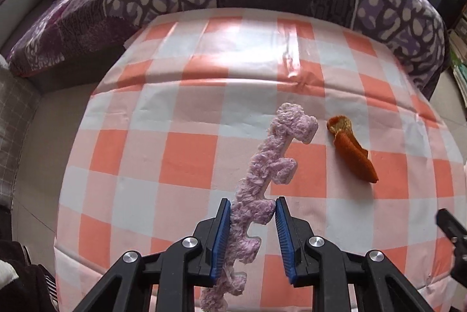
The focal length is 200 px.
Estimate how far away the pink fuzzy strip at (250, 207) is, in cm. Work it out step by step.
Real span ≈ 2.6 cm
Opposite edges: (233, 199), (271, 217)
Span in pixels = √((271 − 233)² + (217 − 199)²) = 42 px
Depth = focal length × real span / span in pixels = 200 × 2.6 / 42 = 12.4 cm
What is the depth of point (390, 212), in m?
0.176
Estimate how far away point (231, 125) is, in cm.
20.6
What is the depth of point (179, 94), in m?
0.214
